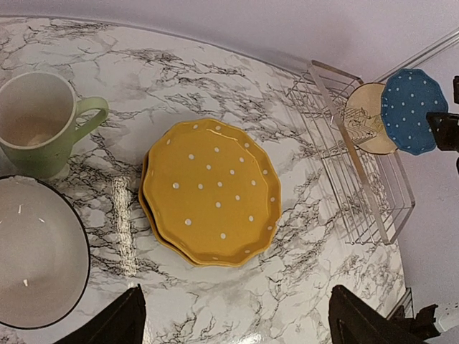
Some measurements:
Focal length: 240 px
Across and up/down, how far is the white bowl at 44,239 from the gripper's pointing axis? The sideways and vertical offset from the gripper's axis to the white bowl at 44,239 is 20.4 centimeters to the left and 5.6 centimeters down.
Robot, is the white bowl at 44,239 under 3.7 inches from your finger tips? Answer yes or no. no
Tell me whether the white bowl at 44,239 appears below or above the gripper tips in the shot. In the shot, the white bowl at 44,239 is above the gripper tips.
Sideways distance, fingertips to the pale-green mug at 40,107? 20.0 centimeters to the left to line up with the pale-green mug at 40,107.
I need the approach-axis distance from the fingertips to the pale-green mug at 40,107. Something like 13.6 centimeters.
